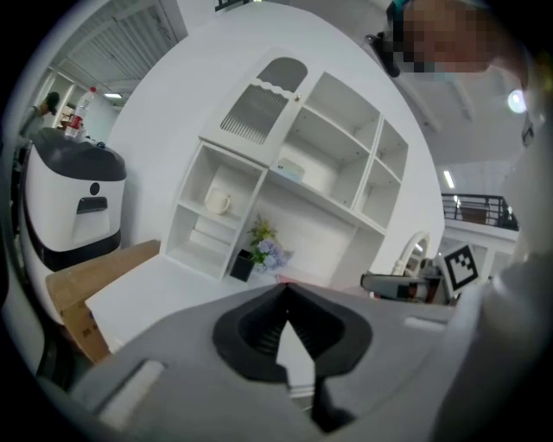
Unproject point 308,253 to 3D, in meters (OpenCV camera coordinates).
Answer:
(0.187, 0.215, 0.819)

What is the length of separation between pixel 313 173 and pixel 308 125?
27.3 cm

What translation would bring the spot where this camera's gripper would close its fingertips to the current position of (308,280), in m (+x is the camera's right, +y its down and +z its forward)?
(0.192, 0.363, 0.736)

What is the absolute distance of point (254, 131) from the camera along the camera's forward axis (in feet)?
1.409

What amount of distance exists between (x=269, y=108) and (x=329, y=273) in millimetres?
1024

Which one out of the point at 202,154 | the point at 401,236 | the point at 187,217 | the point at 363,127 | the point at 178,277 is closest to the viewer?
the point at 178,277

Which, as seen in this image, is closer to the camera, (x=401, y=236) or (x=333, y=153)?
(x=333, y=153)

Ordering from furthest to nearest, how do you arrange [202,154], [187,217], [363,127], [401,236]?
[401,236]
[363,127]
[187,217]
[202,154]

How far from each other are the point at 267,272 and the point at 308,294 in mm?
747

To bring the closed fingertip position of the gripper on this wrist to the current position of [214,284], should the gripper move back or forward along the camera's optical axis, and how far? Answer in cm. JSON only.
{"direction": "forward", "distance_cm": 36.6}

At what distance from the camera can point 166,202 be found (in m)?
0.630

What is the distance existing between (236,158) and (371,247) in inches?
33.94

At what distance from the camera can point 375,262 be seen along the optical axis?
25.43 inches

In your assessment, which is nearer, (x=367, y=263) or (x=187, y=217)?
(x=187, y=217)

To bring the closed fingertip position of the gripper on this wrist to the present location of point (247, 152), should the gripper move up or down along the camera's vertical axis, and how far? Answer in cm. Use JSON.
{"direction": "up", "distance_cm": 30.0}

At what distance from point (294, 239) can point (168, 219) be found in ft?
2.160

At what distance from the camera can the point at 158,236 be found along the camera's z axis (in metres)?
0.641

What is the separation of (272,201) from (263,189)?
0.278 feet

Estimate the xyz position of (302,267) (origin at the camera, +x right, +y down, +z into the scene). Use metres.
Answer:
(0.151, 0.311, 0.826)

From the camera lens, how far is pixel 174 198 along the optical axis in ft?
1.392

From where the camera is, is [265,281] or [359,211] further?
[359,211]

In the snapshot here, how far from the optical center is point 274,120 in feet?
1.420

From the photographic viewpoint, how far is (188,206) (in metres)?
0.445

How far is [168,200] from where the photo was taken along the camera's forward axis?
2.069ft

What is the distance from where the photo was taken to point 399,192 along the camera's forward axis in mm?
605

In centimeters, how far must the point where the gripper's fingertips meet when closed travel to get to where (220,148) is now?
51.2

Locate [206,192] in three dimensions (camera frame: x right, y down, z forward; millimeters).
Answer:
(-406, -153, 661)
